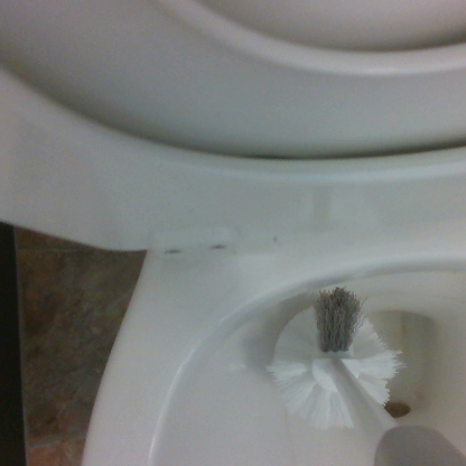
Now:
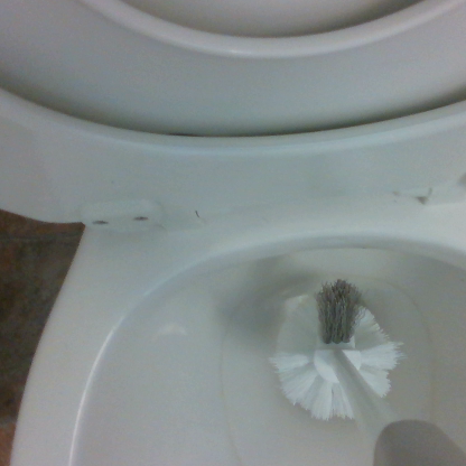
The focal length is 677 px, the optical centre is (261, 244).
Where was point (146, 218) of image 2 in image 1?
[222, 247]
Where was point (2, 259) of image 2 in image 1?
[42, 271]
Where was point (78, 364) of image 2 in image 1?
[143, 404]
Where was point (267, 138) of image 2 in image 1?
[376, 158]
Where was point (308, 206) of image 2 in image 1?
[397, 226]
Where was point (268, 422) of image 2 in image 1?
[332, 450]
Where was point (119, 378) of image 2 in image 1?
[184, 415]
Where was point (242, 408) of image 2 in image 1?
[305, 435]
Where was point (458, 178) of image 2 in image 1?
out of view
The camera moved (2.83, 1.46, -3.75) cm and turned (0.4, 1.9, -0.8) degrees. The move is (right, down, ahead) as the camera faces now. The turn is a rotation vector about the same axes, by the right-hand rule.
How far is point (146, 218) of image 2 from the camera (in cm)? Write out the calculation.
Same point in image 1: (222, 247)
Lens distortion: small
With the camera's turn undone = (222, 247) rotated by (-0.4, -1.9, 0.8) degrees = (199, 251)
Disparity in x = 199 - 146 = 53 px
Pixels from centre = 199 - 261 = -62 px
Depth = (focal length × move right - pixels from centre × move ahead) / disparity = (677 × 2.83 - (-62) × (-3.75)) / 53 = (1915.91 - 232.5) / 53 = 1683.41 / 53 = 31.8 cm
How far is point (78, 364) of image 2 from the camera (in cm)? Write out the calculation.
Same point in image 1: (143, 404)
Lens distortion: small
With the camera's turn undone = (143, 404) rotated by (-0.4, -1.9, 0.8) degrees = (117, 408)
Disparity in y = 408 - 364 = 44 px
Pixels from centre = 408 - 244 = 164 px
Depth = (focal length × move down - pixels from centre × move ahead) / disparity = (677 × 1.46 - 164 × (-3.75)) / 44 = (988.42 - (-615)) / 44 = 1603.42 / 44 = 36.4 cm
